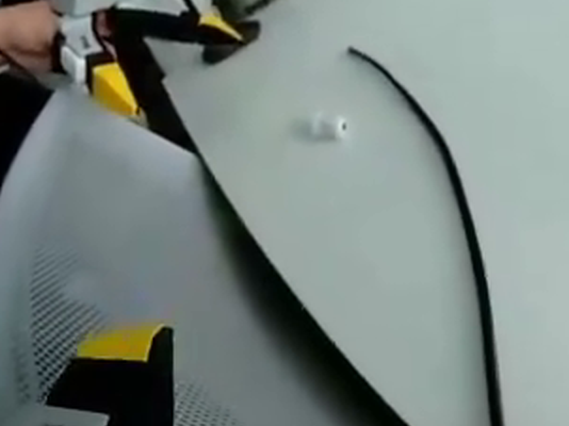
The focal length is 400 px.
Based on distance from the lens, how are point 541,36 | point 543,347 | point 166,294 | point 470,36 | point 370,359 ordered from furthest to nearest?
point 470,36
point 541,36
point 166,294
point 370,359
point 543,347

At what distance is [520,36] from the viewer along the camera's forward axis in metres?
0.300

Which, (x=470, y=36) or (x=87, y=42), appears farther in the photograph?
(x=470, y=36)

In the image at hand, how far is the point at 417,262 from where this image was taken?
0.229 meters

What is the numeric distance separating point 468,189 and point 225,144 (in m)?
0.252

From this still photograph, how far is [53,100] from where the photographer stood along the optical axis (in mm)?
304

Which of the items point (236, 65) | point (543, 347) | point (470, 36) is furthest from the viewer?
point (236, 65)

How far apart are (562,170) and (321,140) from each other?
198 mm

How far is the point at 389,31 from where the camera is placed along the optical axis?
404 millimetres

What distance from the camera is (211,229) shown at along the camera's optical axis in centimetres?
33.9

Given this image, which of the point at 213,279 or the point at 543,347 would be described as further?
the point at 213,279

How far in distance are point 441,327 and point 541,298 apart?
56 millimetres

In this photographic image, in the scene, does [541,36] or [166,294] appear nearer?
[166,294]

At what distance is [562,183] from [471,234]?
6.9cm

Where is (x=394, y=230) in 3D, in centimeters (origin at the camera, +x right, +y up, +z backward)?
(7.0, -1.2, -25.0)

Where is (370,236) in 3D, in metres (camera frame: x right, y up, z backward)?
(0.055, -0.016, -0.257)

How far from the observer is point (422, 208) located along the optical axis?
249 millimetres

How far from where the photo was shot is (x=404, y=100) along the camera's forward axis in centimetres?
32.2

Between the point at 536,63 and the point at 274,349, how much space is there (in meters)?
0.307

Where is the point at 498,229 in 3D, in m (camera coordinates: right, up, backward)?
(0.125, -0.013, -0.213)

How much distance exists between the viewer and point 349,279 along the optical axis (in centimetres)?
24.5

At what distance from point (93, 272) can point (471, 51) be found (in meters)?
0.362

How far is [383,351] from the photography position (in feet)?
0.680
